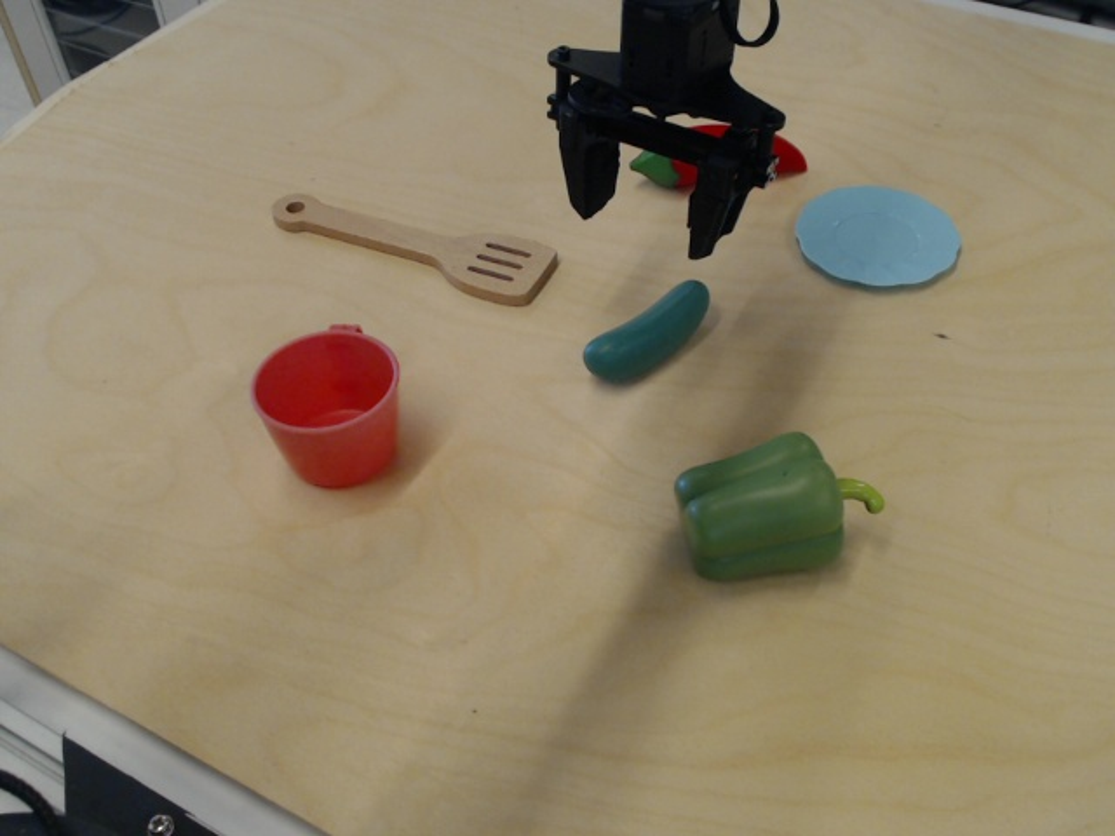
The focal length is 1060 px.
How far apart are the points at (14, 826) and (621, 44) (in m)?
0.320
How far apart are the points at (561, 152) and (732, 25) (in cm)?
8.5
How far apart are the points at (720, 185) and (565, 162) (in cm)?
7.3
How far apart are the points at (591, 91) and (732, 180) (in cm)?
7.2
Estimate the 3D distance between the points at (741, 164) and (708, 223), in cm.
2.7
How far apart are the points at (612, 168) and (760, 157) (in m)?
0.082
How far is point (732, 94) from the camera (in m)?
0.409
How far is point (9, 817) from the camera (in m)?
0.257
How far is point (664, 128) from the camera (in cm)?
42.6
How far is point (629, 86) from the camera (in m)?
0.409
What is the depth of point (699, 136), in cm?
42.2
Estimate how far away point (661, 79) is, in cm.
39.9
